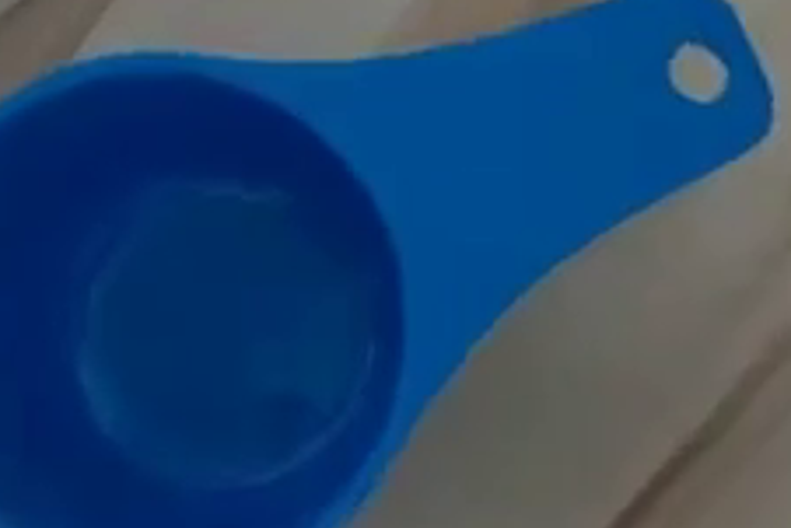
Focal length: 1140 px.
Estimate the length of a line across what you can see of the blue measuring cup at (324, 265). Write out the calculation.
Actual size ~ 6.6 cm
Endpoints: (119, 57), (441, 383)
Apparent size = sqrt((441 - 119)**2 + (383 - 57)**2) = 458 px
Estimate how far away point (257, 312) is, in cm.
21.3
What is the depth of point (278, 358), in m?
0.21
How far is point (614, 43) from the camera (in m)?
0.17
